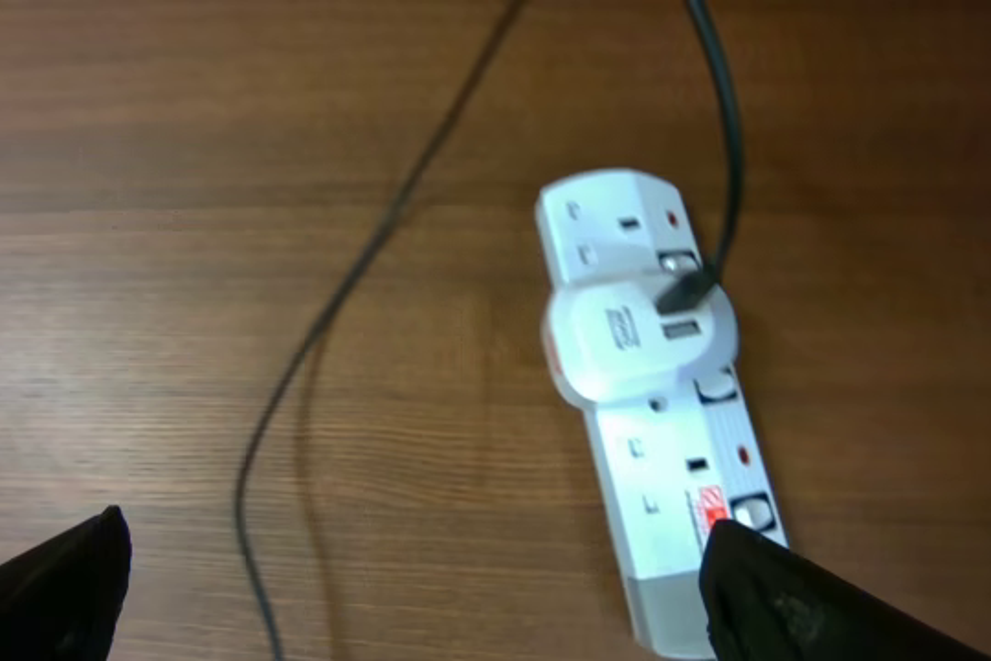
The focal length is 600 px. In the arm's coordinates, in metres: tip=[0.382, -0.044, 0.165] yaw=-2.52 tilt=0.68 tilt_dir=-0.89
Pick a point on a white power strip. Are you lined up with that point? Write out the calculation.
White power strip: at (672, 439)
Going straight down, the gripper lands at: (433, 503)
Error right in the image ≈ 0.099 m
Error up in the image ≈ 0.028 m
Image right, in the arm's axes = (cos(yaw), sin(yaw)) = (cos(-2.52), sin(-2.52)) = (-0.813, -0.582)
Image up, in the arm's axes = (-sin(yaw), cos(yaw)) = (0.582, -0.813)
Move = error right × image right + error up × image up = 0.099 × (-0.813, -0.582) + 0.028 × (0.582, -0.813) = (-0.064, -0.080) m
New position = tip + move = (0.382, -0.044) + (-0.064, -0.080) = (0.318, -0.124) m
Distance to move = √((-0.064)² + (-0.080)²) = 0.102 m
Lined up (within 0.02 m)? 0.102 ≥ 0.02, so no
